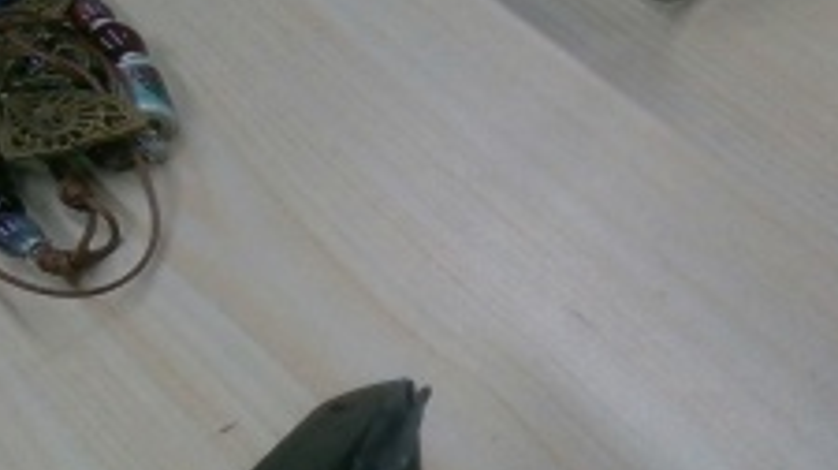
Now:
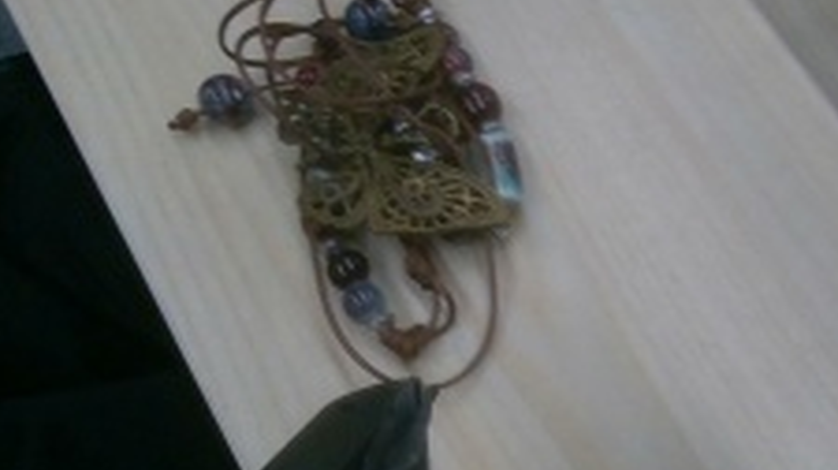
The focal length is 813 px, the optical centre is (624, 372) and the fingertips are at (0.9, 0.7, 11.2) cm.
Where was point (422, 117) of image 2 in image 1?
[53, 56]
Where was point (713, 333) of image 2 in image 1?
[380, 191]
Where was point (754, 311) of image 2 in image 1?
[417, 163]
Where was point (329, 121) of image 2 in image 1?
out of view
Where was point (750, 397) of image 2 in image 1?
[424, 236]
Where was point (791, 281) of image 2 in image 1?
[450, 129]
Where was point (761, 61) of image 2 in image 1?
out of view
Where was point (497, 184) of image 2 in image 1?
[137, 100]
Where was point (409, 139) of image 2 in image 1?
[44, 81]
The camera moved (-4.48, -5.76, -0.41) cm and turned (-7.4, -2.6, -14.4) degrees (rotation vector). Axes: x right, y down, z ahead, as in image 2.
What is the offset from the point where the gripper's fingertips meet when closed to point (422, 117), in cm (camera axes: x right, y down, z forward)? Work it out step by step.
In image 1: (53, 56)
Lens distortion: small
Corrected for the turn = (53, 56) rotated by (7.4, 2.6, 14.4) degrees = (180, -197)
Parallax in y = -197 − 117 = -314 px
Pixels from centre = -197 − 372 = -569 px
Depth = (focal length × move down − pixels from centre × move ahead) / parallax = (813 × (-5.76) − (-569) × (-0.41)) / (-314) = (-4682.88 − 233.29) / (-314) = -4916.17 / (-314) = 15.7 cm
Right of the camera = (x − centre x) × depth / focal length = (422 − 624) × 15.7 / 813 = -3.9 cm
Down from the camera = (y − centre y) × depth / focal length = (117 − 372) × 15.7 / 813 = -4.9 cm
From the fingertips = (right, down, depth) − fingertips = (-3.9, -4.9, 15.7) − (0.9, 0.7, 11.2) = (-4.8, -5.6, 4.5) cm
If I closed now, would that point be between the fingertips? no
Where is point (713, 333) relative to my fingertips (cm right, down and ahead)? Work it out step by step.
In image 1: (380, 191)
Lens distortion: small
Corrected for the turn = (380, 191) rotated by (7.4, 2.6, 14.4) degrees = (477, 28)
Parallax in y = 28 − 333 = -305 px
Pixels from centre = 28 − 372 = -344 px
Depth = (focal length × move down − pixels from centre × move ahead) / parallax = (813 × (-5.76) − (-344) × (-0.41)) / (-305) = (-4682.88 − 141.04) / (-305) = -4823.92 / (-305) = 15.8 cm
Right of the camera = (x − centre x) × depth / focal length = (713 − 624) × 15.8 / 813 = 1.7 cm
Down from the camera = (y − centre y) × depth / focal length = (333 − 372) × 15.8 / 813 = -0.8 cm
From the fingertips = (right, down, depth) − fingertips = (1.7, -0.8, 15.8) − (0.9, 0.7, 11.2) = (0.8, -1.5, 4.6) cm
If I closed now, would that point be between the fingertips? no
